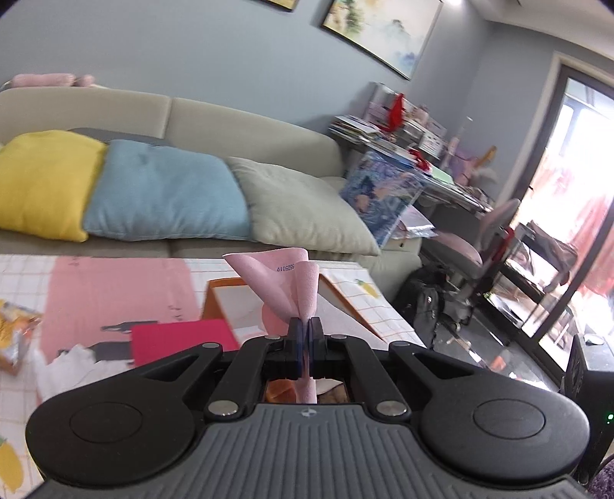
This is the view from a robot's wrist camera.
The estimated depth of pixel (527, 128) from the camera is 1.57 metres.
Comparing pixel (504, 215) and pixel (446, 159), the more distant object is pixel (446, 159).
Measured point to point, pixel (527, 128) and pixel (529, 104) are 0.22 metres apart.
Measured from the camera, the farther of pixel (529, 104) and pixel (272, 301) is pixel (529, 104).
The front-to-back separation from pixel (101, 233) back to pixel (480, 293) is 1.11 metres.
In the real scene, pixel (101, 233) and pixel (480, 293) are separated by 1.92 metres, point to point.
